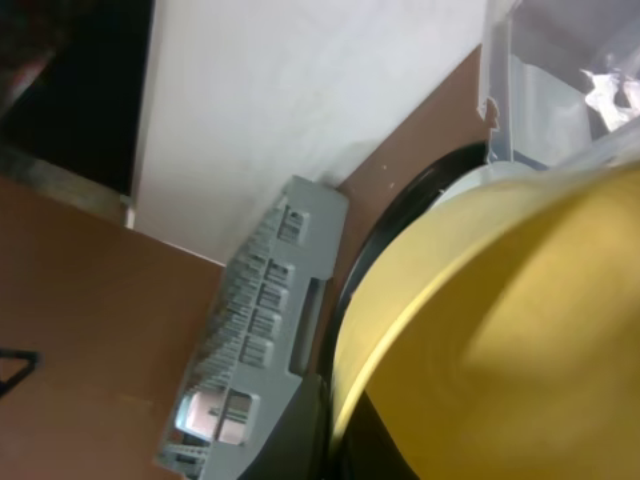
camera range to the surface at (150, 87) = 29.0 inches
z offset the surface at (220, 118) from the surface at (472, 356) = 24.6 inches
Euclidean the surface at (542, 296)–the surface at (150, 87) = 29.8 inches
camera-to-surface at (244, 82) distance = 26.5 inches
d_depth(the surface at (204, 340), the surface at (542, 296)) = 34.8 inches
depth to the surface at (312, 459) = 2.4 inches
